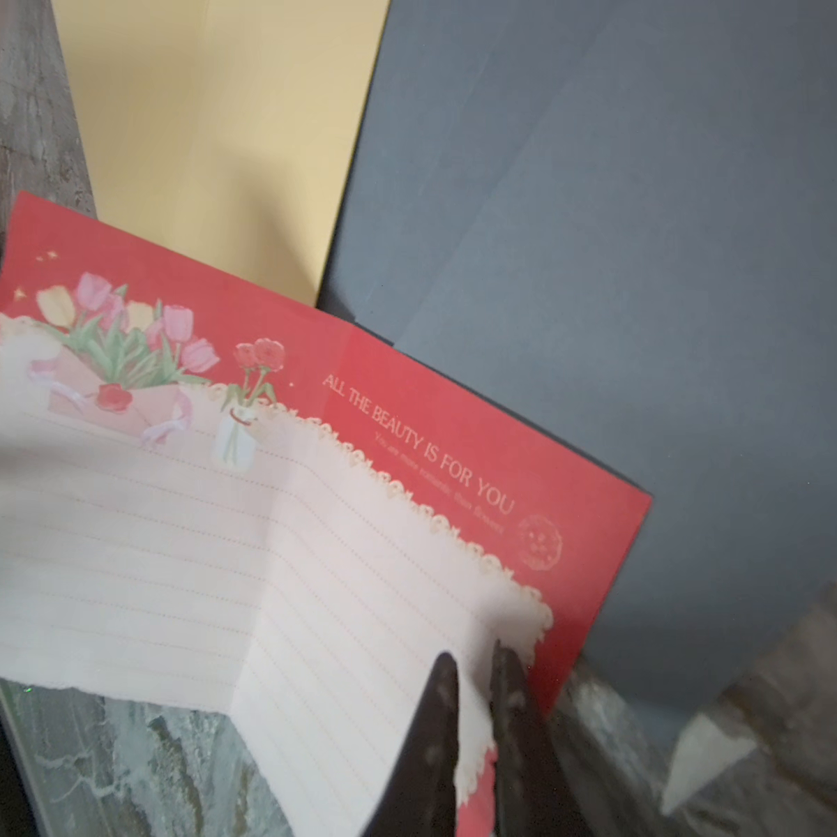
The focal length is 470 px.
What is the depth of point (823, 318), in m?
0.071
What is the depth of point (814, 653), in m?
0.070
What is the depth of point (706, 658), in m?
0.078
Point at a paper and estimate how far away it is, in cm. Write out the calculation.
Position in the image: (235, 515)
Edges: (171, 703), (347, 324)
Size in the image = √((347 - 171)² + (703 - 324)²) = 418 px
Physical size ≈ 11.8 cm
Distance = focal length · physical size / size in the image = 470 · 11.8 / 418 = 13.3 cm
